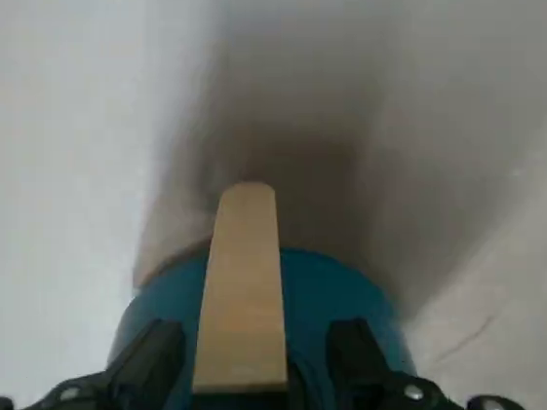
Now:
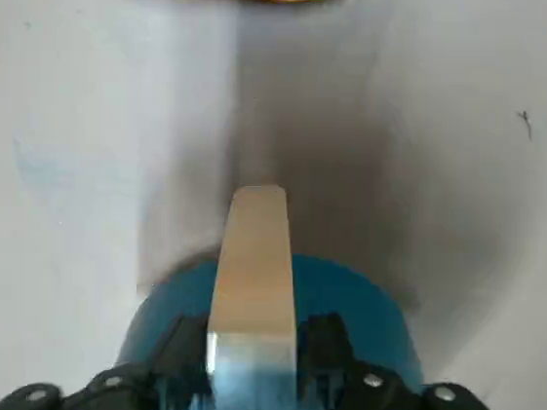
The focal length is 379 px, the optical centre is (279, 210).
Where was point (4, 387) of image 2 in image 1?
out of view
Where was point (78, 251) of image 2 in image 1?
[5, 62]
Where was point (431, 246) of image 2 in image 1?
[476, 100]
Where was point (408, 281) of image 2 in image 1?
[438, 151]
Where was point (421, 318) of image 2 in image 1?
[444, 206]
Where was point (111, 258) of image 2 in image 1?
[54, 78]
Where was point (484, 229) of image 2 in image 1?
[545, 78]
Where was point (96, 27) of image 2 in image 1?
out of view
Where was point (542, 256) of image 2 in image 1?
out of view
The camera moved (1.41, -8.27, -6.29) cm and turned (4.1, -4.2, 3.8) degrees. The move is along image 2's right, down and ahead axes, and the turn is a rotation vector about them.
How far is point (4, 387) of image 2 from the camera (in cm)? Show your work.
In image 1: out of view, so can't triangulate
Depth by eye ≈ 34.5 cm
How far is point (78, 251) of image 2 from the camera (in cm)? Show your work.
In image 1: (5, 62)
Lens distortion: small
Without the rotation = (5, 62) rotated by (-4.1, 4.2, -3.8) degrees = (43, 115)
Disparity in y = 115 − 251 = -136 px
Pixels from centre = 115 − 210 = -95 px
Depth = (focal length × move down − pixels from centre × move ahead) ÷ disparity = (379 × (-8.27) − (-95) × (-6.29)) ÷ (-136) = (-3134.33 − 597.55) ÷ (-136) = -3731.88 ÷ (-136) = 27.4 cm
